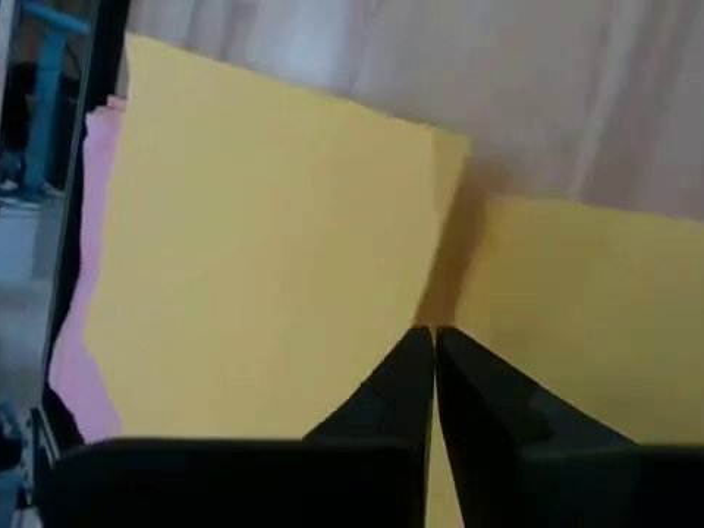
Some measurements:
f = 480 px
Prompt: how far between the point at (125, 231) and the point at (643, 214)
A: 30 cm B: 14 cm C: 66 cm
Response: A

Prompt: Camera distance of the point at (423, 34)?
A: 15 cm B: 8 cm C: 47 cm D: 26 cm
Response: A

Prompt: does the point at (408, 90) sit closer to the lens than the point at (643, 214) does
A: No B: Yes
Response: A

